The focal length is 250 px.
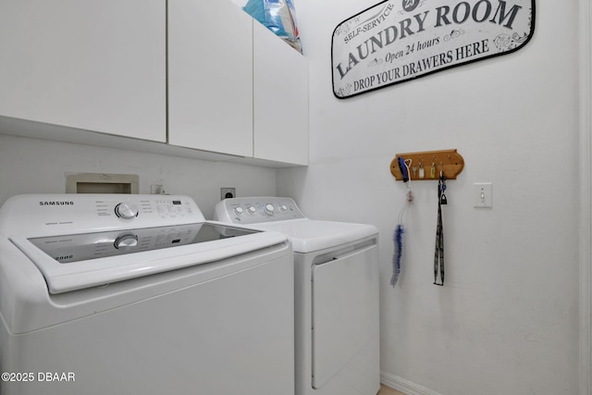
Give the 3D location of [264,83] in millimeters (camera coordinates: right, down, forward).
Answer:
(-183, -652, 1441)

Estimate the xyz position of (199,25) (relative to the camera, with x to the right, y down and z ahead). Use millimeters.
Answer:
(-429, -763, 1116)

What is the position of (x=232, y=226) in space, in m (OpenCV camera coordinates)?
(-0.28, 0.13, 1.10)

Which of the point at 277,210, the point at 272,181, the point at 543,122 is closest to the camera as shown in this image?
the point at 543,122

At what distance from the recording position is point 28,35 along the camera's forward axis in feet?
2.33

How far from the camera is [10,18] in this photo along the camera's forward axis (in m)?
0.68

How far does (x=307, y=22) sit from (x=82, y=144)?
1.62 metres

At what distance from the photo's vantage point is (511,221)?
1143mm

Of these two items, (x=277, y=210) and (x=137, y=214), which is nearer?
(x=137, y=214)

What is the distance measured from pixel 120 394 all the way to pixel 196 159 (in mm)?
1229

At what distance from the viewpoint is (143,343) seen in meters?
0.52

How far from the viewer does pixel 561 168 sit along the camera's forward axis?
1042 millimetres

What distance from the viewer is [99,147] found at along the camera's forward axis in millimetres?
1153

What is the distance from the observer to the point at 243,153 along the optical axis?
53.1 inches

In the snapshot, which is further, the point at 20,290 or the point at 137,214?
the point at 137,214

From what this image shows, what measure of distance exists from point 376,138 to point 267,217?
0.83 metres

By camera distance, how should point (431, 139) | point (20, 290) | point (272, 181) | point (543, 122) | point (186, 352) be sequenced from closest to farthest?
point (20, 290)
point (186, 352)
point (543, 122)
point (431, 139)
point (272, 181)

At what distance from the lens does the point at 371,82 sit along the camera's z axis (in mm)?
1530

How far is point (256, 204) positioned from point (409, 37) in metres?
1.28

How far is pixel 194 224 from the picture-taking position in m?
1.21

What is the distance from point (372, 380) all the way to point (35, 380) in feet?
4.73

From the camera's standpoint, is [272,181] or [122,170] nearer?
[122,170]

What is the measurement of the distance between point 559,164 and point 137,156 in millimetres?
1909
